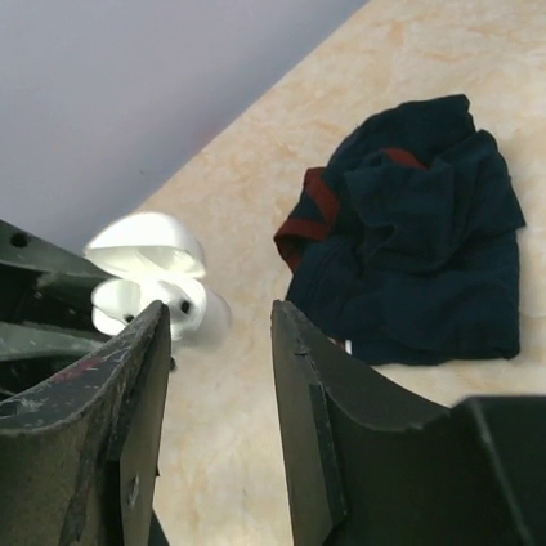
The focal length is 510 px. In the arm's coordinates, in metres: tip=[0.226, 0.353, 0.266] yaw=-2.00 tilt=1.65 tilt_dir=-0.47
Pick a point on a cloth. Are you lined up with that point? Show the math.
Cloth: pixel (395, 242)
Going straight down, the gripper lands at: (416, 531)
Error right in the picture ≈ 0.043 m, ignoring height (the point only appears left of the landing spot because of the viewpoint)
Error up in the picture ≈ 0.166 m
Picture right, in the arm's axes = (cos(yaw), sin(yaw)) = (cos(-2.00), sin(-2.00)) = (-0.416, -0.909)
Picture up, in the arm's axes = (-sin(yaw), cos(yaw)) = (0.909, -0.416)
Move = error right × picture right + error up × picture up = 0.043 × (-0.416, -0.909) + 0.166 × (0.909, -0.416) = (0.133, -0.108) m
Goal = tip + move = (0.226, 0.353) + (0.133, -0.108) = (0.359, 0.245) m
Length of the move = √(0.133² + (-0.108)²) = 0.171 m
Lined up (within 0.02 m)? 0.171 ≥ 0.02, so no
